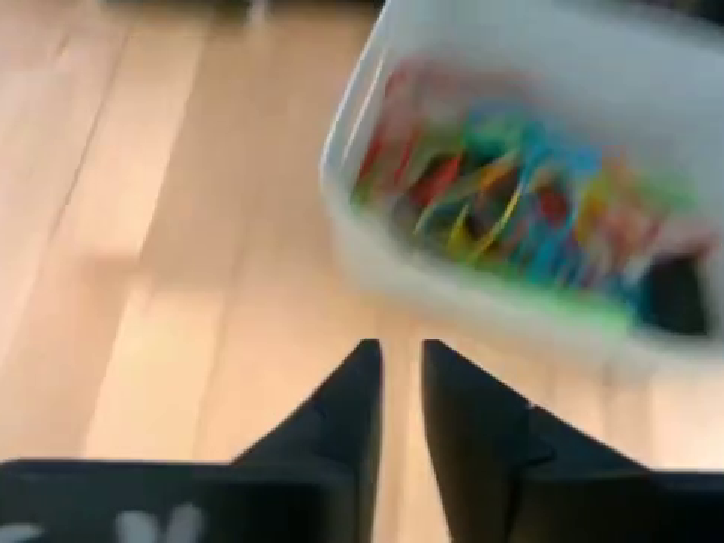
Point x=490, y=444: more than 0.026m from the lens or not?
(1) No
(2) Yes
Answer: 2
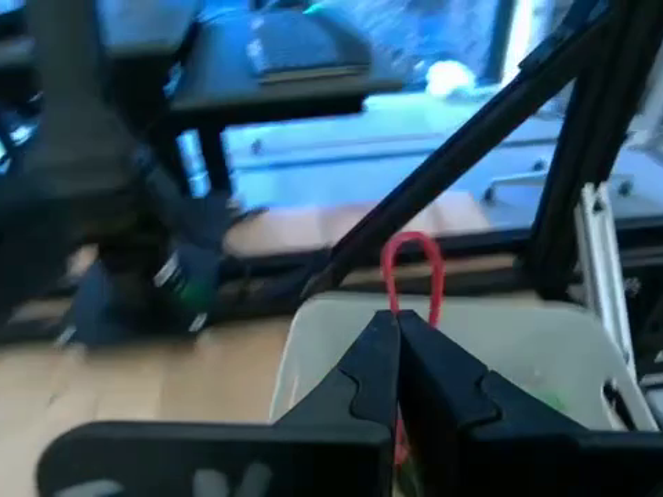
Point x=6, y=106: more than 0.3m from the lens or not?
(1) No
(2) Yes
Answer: 2
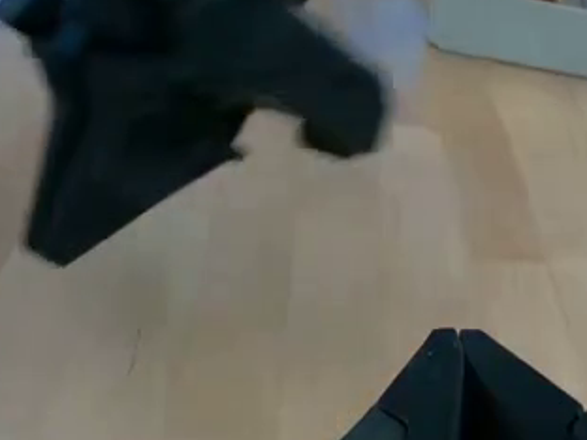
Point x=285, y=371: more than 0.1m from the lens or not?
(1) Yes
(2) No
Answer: 1
